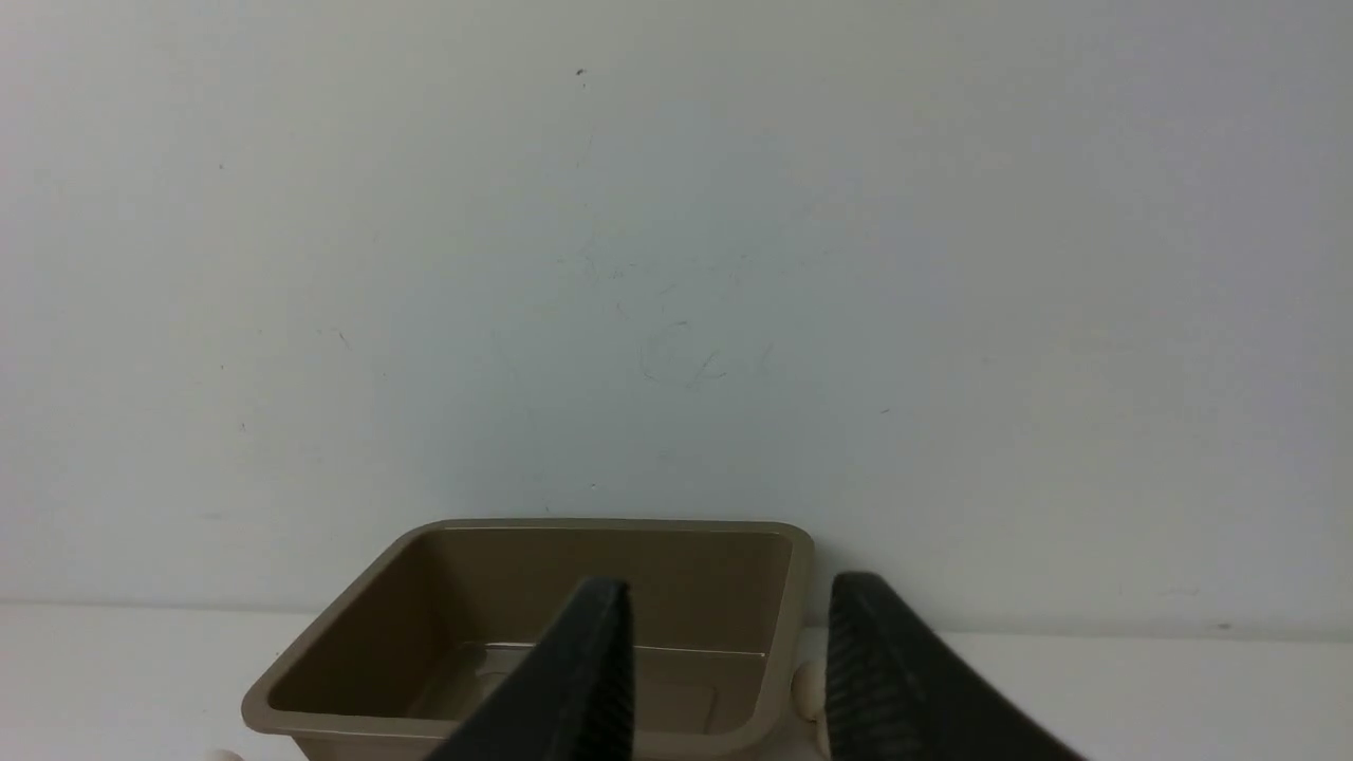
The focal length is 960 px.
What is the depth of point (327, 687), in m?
0.605
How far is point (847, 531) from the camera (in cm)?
67.8
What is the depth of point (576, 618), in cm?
10.3
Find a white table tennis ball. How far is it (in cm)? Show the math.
Location: (805, 701)
Edge pixels: (808, 661), (808, 719)
Size in the image = 719 - 661 = 58 px
True size ≈ 3.5 cm
Distance from the camera = focal length * true size / size in the image = 960 * 3.5 / 58 = 57.9 cm
